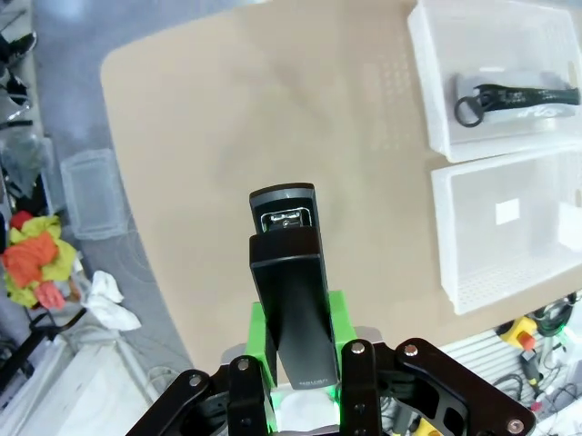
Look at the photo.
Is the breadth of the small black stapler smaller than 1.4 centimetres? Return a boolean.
false
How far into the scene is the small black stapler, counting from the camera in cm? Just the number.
12.2
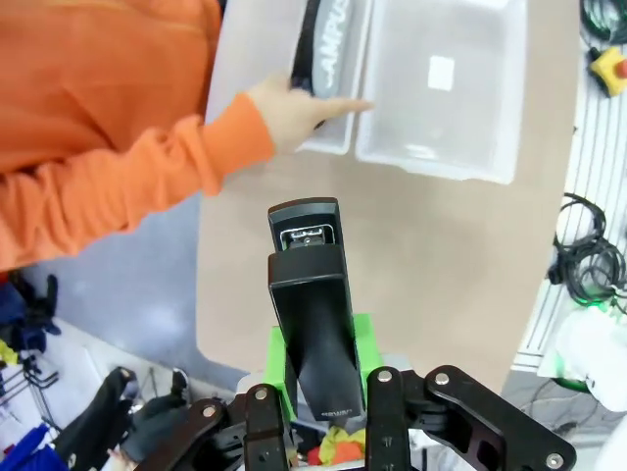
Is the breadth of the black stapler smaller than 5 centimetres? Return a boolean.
true
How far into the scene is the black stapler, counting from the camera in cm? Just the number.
11.8
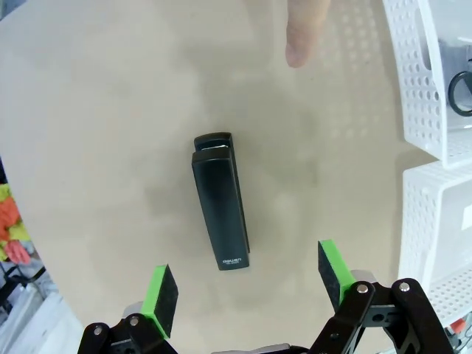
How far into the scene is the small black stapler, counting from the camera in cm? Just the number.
19.3
